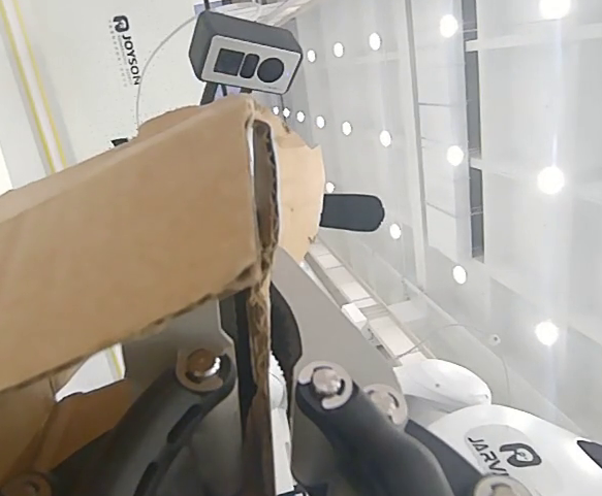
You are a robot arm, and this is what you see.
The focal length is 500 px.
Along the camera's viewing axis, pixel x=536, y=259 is 532 centimeters out.
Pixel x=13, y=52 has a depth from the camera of 275 centimeters.
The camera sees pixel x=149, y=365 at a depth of 9 centimeters.
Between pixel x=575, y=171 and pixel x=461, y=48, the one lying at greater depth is pixel x=461, y=48.
